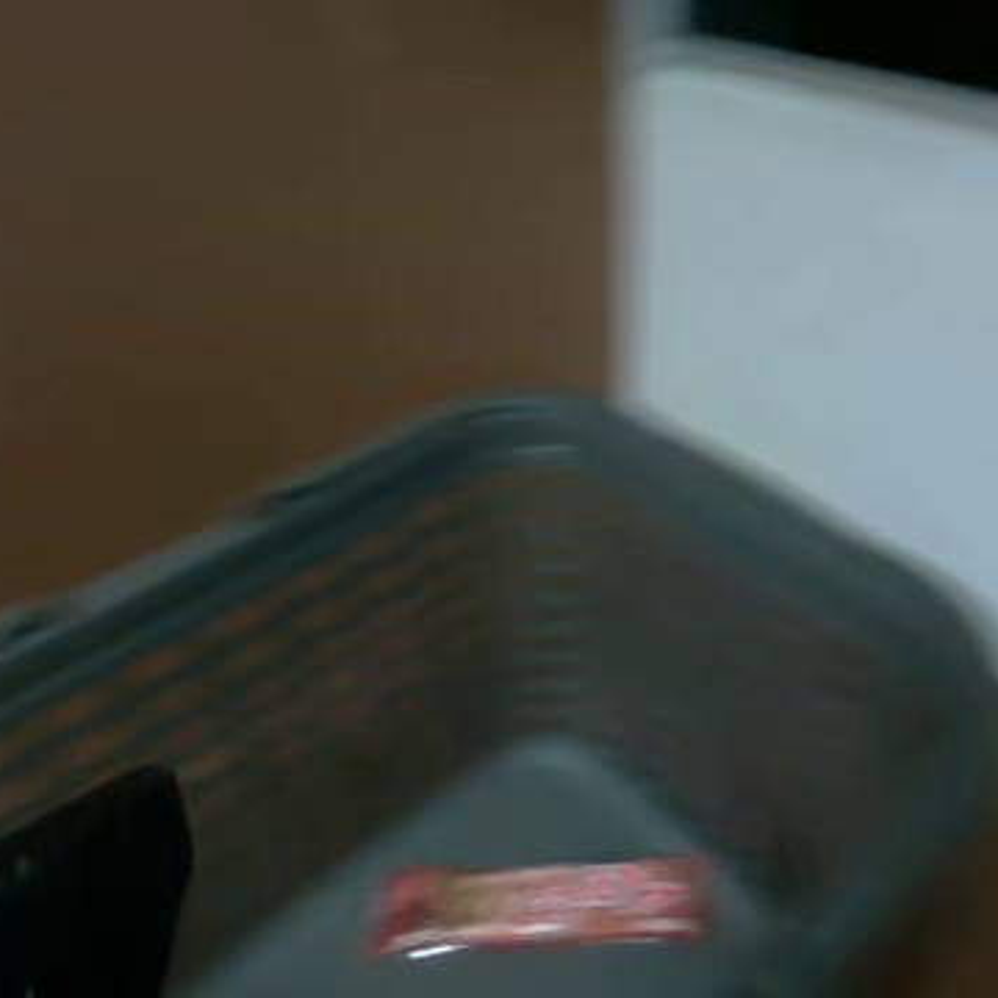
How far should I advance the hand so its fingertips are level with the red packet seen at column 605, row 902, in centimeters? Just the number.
27.5
